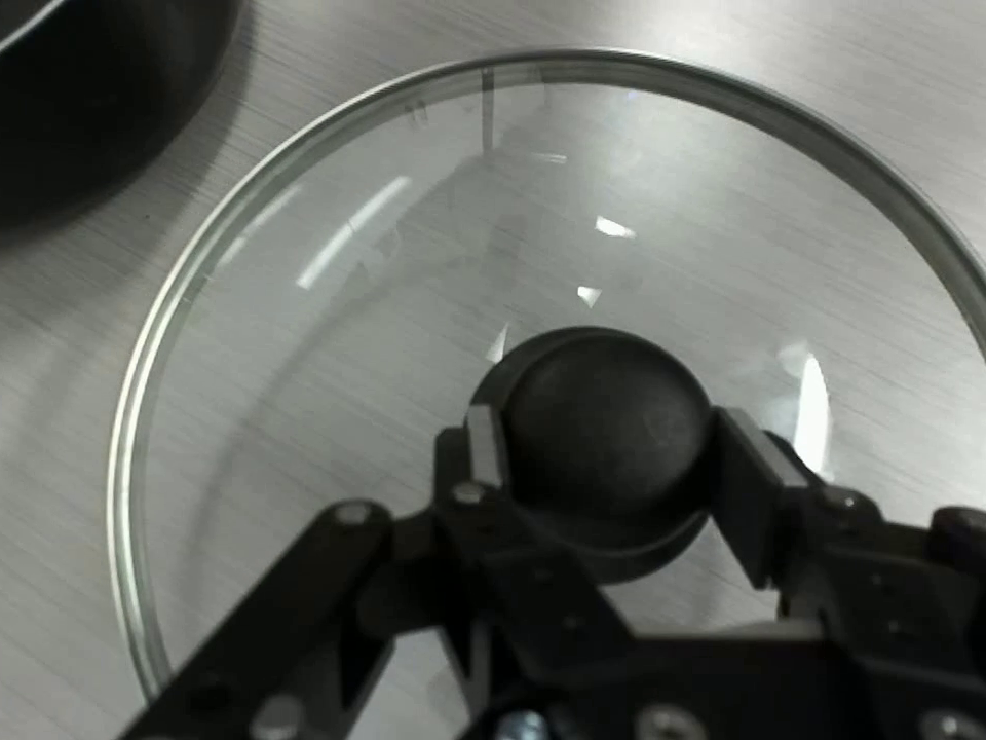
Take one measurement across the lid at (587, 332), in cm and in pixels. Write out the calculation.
Physical size ≈ 22.8 cm
Opposite edges: (120, 407), (981, 269)
Size in the image = √((981 - 120)² + (407 - 269)²) = 872 px
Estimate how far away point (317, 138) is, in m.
0.23
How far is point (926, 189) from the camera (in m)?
0.30
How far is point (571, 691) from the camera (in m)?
0.08
